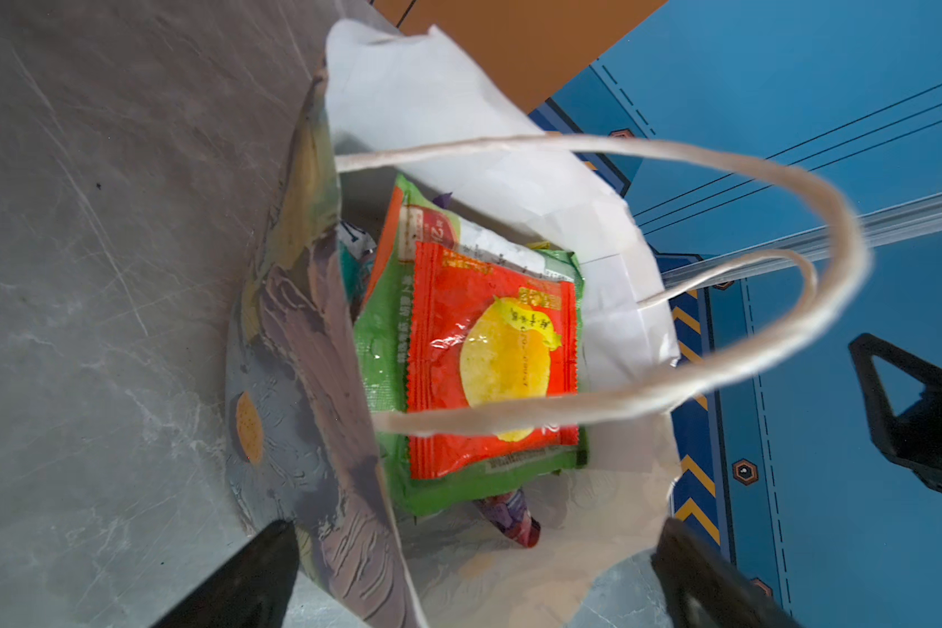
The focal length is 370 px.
From the tips of the fingers, how far forward along the approach axis is the red snack packet, in centimeters? Just the number.
Answer:
7.7
What's the horizontal offset of the red snack packet from the tool tip in this view, in centimeters?
Answer:
0.6 right
